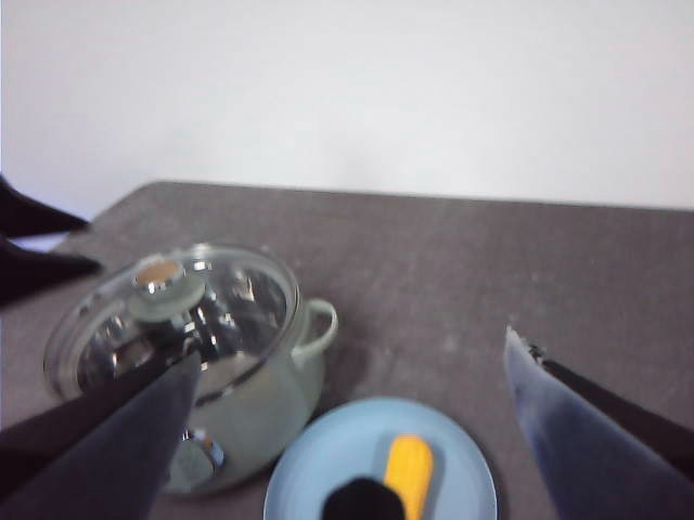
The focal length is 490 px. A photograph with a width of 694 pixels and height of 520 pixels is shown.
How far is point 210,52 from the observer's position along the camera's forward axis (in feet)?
2.713

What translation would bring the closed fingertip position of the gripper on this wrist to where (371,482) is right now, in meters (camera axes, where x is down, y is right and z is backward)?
(0.113, 0.010, -0.169)

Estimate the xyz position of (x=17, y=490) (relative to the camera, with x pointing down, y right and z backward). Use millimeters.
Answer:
(32, -47, -67)

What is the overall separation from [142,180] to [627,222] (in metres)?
0.948

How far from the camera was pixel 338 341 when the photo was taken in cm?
60.0

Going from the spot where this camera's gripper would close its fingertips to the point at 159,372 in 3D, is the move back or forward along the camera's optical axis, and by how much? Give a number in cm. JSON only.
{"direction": "back", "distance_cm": 2.8}

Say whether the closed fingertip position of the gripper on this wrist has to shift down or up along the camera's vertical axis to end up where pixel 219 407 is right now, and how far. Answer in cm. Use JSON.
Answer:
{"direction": "down", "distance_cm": 9.5}

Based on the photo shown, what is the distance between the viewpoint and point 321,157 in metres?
0.880

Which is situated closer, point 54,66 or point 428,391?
point 428,391

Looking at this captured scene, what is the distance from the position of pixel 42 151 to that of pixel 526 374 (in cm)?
130.2

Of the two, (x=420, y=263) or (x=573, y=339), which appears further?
(x=420, y=263)

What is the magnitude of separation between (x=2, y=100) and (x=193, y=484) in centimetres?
107.0

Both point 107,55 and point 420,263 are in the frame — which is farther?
point 107,55

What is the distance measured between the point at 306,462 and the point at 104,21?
83.0 centimetres

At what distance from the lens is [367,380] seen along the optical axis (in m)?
0.546

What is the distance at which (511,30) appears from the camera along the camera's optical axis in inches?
25.28

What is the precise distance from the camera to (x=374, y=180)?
869 mm

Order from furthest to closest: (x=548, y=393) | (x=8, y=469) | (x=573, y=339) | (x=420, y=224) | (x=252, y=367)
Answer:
(x=420, y=224), (x=573, y=339), (x=252, y=367), (x=548, y=393), (x=8, y=469)

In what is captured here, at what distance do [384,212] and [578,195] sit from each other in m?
0.301

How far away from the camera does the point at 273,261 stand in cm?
52.2

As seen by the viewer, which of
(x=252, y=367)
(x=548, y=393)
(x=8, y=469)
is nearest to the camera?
(x=8, y=469)

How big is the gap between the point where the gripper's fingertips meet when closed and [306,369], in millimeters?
342

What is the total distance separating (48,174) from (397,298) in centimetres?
99.2

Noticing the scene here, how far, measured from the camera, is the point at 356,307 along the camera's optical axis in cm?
64.6

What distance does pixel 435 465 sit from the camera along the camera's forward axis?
0.454 meters

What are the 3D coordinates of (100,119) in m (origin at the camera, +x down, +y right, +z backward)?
(-0.287, -0.526, -1.014)

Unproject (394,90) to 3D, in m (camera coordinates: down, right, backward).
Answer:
(-0.259, 0.059, -0.752)
